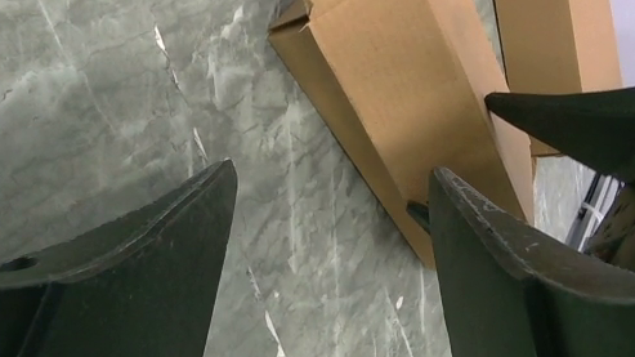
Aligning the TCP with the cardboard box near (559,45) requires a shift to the right.
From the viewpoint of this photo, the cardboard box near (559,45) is 42.2 centimeters away.
